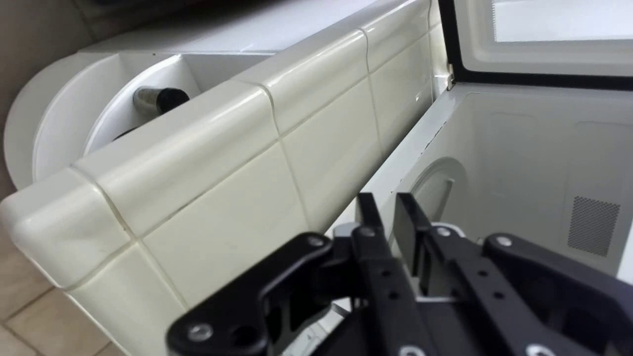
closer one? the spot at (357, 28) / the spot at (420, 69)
The spot at (357, 28).
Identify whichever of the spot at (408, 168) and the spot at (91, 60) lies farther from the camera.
The spot at (91, 60).
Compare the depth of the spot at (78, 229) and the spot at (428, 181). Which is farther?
The spot at (428, 181).
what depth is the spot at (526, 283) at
About 11.2 centimetres.
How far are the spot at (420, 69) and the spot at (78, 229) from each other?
About 45.2 centimetres.
